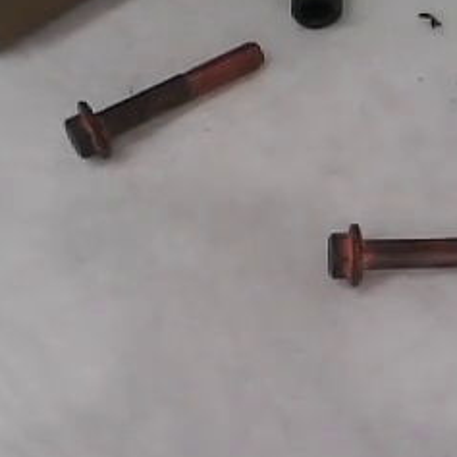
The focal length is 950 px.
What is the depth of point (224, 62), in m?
0.328
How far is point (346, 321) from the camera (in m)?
0.303
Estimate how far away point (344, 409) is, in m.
0.294
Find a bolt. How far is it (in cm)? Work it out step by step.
Position in the image: (91, 132)
Edge pixels: (71, 138), (243, 77)
Size in pixels = √((243 − 71)² + (138 − 77)²) = 182 px
Real size ≈ 6.5 cm
Depth = focal length × real size / size in pixels = 950 × 6.5 / 182 = 33.9 cm
